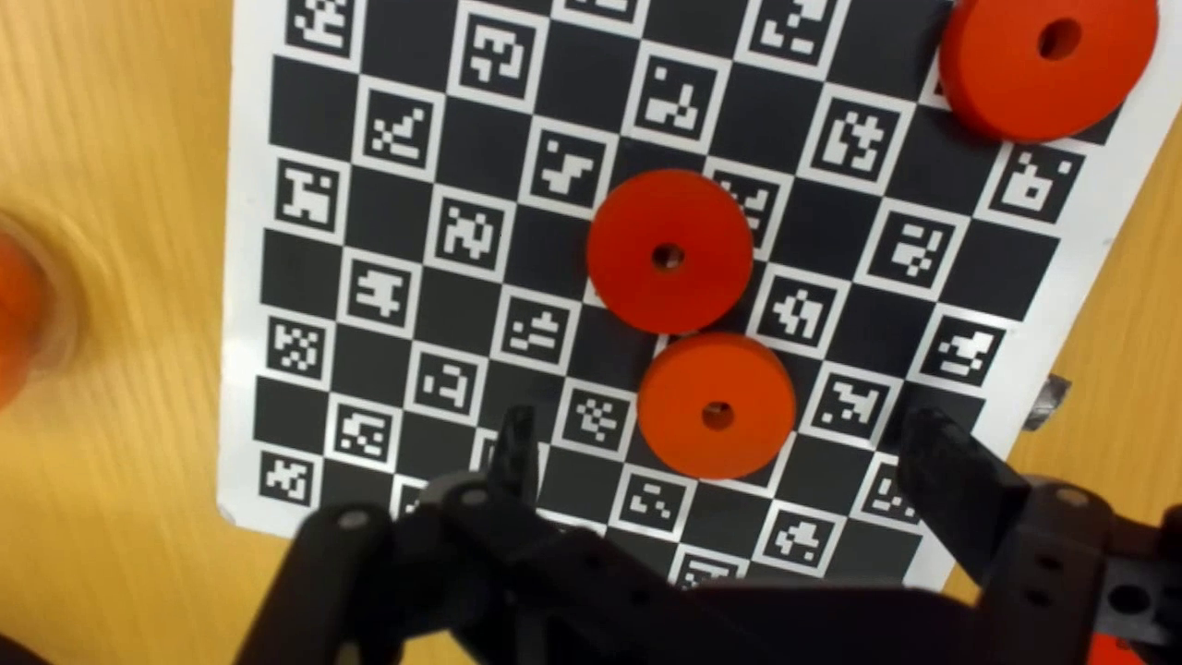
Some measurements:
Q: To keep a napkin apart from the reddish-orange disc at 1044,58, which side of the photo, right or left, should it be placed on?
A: left
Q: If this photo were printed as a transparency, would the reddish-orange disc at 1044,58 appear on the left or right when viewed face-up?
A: right
